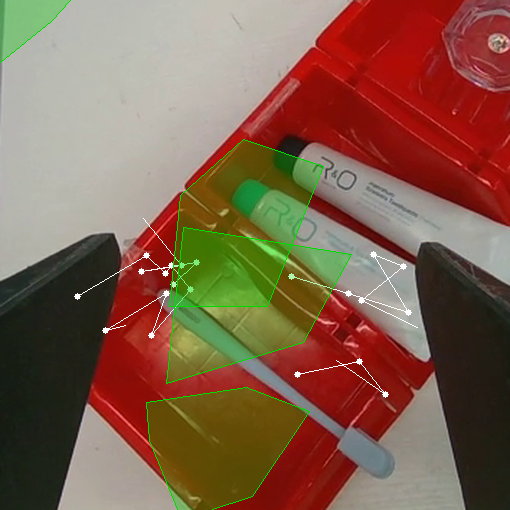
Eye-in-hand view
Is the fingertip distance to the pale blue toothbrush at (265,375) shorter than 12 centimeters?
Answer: No.
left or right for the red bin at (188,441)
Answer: Left.
